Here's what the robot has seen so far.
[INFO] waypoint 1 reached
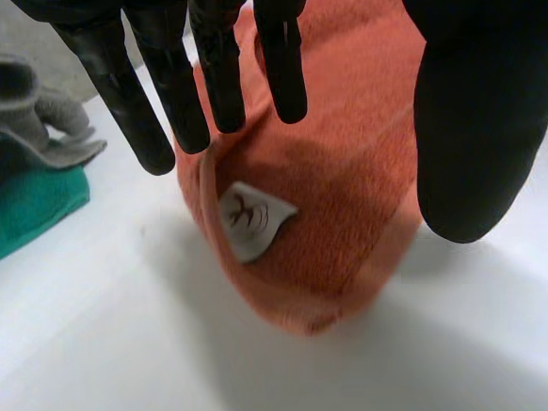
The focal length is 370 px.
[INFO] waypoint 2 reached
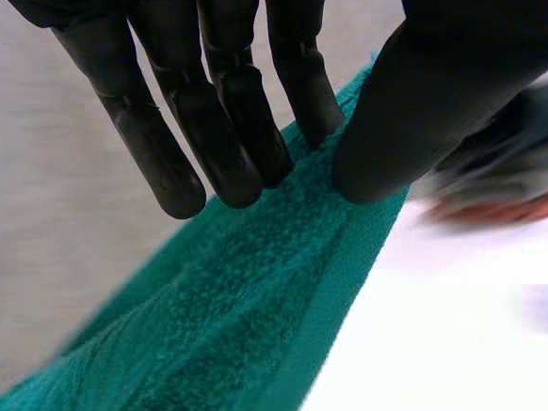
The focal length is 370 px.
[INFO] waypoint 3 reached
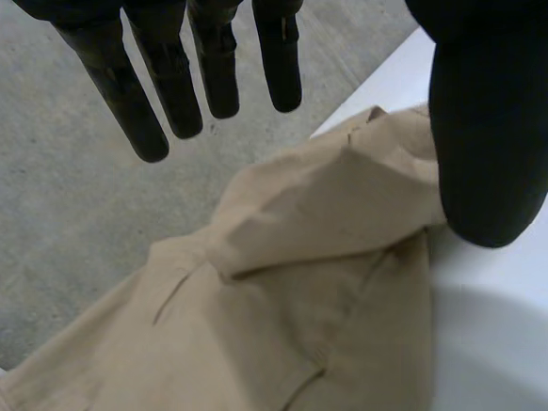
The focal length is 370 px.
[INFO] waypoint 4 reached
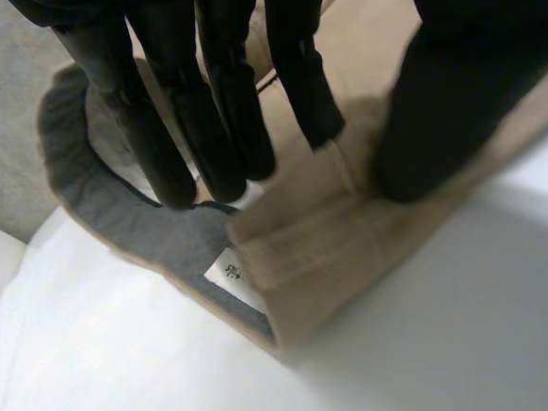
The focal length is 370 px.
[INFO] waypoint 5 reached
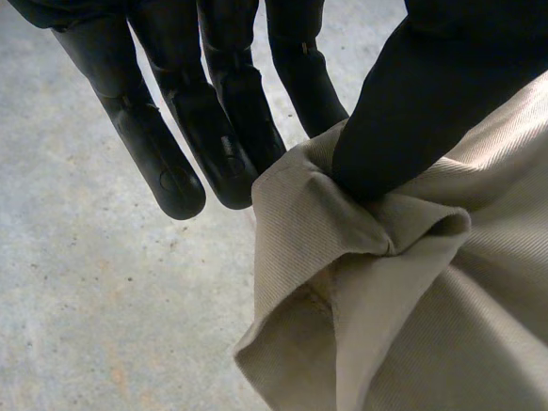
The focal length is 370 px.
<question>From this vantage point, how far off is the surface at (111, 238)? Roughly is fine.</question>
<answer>~736 millimetres.</answer>
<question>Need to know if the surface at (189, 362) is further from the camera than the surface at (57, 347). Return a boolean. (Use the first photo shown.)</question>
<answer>False</answer>
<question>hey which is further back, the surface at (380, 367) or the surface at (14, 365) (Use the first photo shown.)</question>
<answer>The surface at (14, 365).</answer>
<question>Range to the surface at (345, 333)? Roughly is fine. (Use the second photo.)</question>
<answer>~415 millimetres.</answer>
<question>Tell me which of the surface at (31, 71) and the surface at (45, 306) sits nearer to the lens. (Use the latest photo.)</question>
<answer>The surface at (45, 306).</answer>
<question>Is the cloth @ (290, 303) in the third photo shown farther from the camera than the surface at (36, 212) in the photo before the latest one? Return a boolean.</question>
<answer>False</answer>
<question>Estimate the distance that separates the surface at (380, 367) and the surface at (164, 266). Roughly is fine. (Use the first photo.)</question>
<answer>~108 millimetres.</answer>
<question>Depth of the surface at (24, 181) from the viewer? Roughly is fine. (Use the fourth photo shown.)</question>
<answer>~595 millimetres.</answer>
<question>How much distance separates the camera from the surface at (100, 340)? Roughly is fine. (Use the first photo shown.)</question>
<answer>~155 millimetres.</answer>
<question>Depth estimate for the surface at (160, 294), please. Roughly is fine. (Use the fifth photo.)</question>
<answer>~699 millimetres.</answer>
